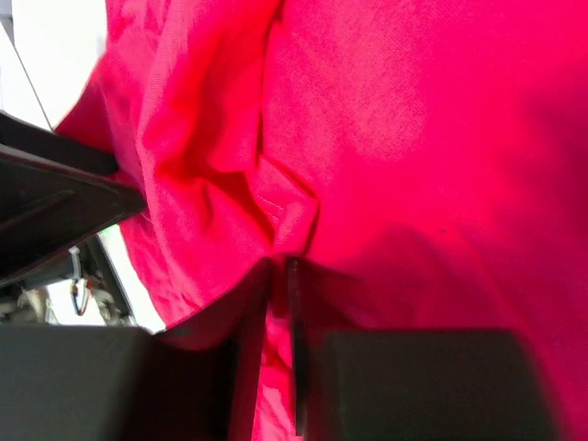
Operator: I need to know: is the spot at pixel (x=343, y=29) over 15 centimetres from the camera? Reply YES or NO.
Robot: NO
Operator: I need to know: is the spot at pixel (x=289, y=253) over 23 centimetres from the camera? Reply YES or NO.
Robot: NO
Operator: I need to know: is the spot at pixel (x=53, y=20) over 44 centimetres from the camera? Reply YES or NO.
Robot: NO
Operator: I need to know: is the spot at pixel (x=557, y=41) over 4 centimetres from the camera? Reply YES or NO.
Robot: YES
Operator: I need to know: is the spot at pixel (x=571, y=95) over 10 centimetres from the camera? Reply YES or NO.
Robot: NO
Operator: I need to know: is the spot at pixel (x=377, y=299) over 28 centimetres from the camera? Reply YES or NO.
Robot: NO
Operator: How far is the spot at pixel (x=571, y=95) to the spot at pixel (x=53, y=20)?
Robot: It's about 37.6 centimetres.
Operator: depth of the spot at pixel (x=342, y=261)
Robot: Around 12.7 centimetres.
